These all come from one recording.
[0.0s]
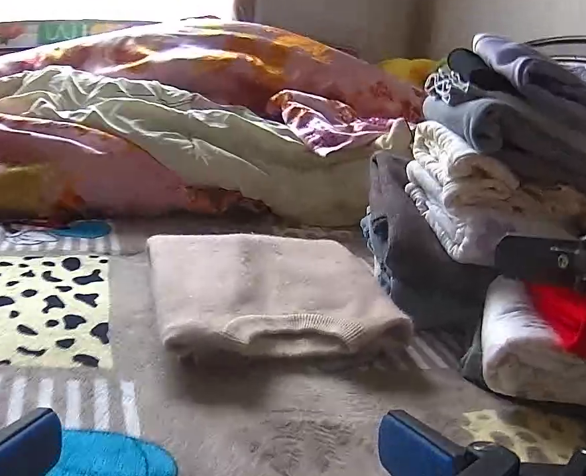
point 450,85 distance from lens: 0.54 m.
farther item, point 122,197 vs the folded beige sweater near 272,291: Point 122,197.
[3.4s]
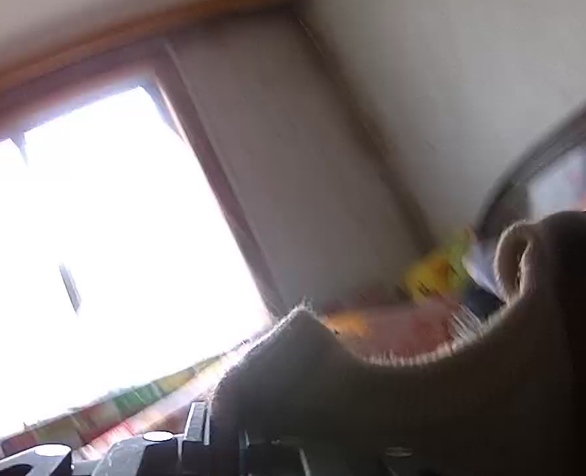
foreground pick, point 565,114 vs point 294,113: Point 565,114.
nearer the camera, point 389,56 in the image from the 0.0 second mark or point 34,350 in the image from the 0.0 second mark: Point 34,350 in the image from the 0.0 second mark.
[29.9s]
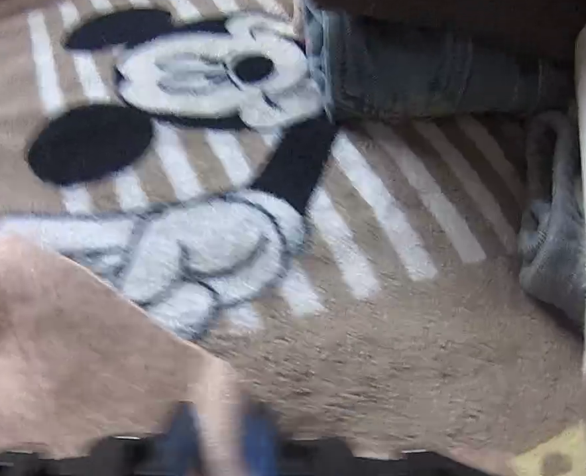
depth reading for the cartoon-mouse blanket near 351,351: 0.17 m.
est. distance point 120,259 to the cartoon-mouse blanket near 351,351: 0.10 m.
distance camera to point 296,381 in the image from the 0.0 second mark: 0.43 m.
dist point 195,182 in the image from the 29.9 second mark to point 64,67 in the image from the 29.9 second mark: 0.13 m.
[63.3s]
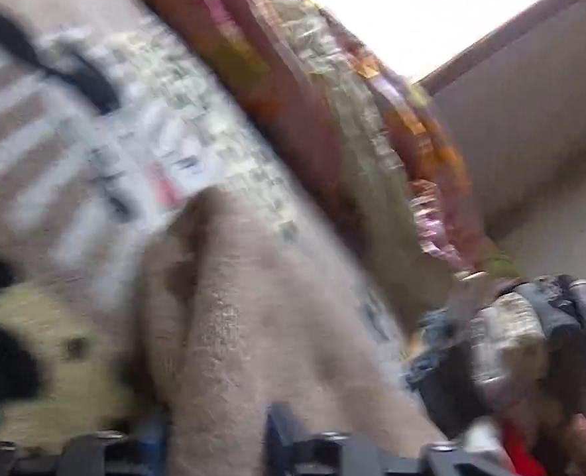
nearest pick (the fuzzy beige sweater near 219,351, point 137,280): The fuzzy beige sweater near 219,351.
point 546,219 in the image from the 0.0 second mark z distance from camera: 0.54 m.
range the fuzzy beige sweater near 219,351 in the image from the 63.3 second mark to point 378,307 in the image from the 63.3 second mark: 0.72 m.
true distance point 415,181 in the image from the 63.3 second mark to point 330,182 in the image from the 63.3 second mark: 0.31 m.
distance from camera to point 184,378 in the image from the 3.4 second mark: 1.77 m.
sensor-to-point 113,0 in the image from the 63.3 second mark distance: 0.56 m.
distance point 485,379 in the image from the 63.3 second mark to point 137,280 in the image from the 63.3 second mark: 0.63 m.
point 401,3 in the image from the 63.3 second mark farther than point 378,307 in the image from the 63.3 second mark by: 0.98 m.
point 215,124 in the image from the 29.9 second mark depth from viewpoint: 0.23 m.
